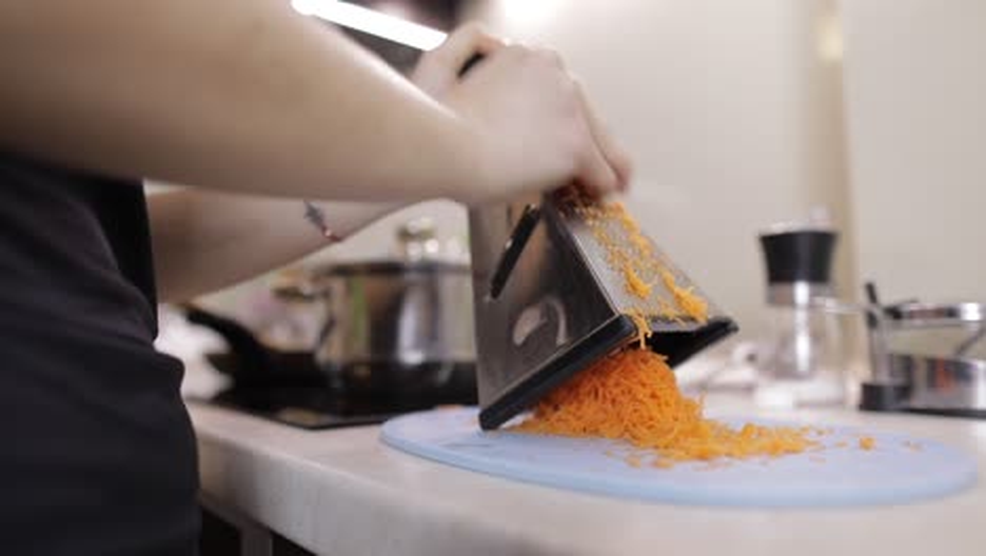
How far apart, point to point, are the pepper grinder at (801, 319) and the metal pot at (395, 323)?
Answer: about 439mm
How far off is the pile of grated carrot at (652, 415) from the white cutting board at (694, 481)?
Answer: about 129mm
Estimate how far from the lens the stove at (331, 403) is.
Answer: about 968mm
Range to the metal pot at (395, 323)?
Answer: about 1161mm
